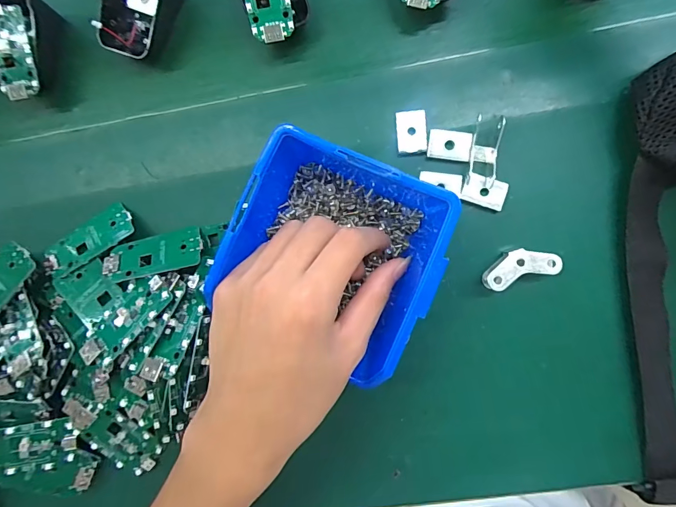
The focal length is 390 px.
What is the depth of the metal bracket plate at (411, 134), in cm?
26.7
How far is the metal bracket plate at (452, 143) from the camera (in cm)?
26.5
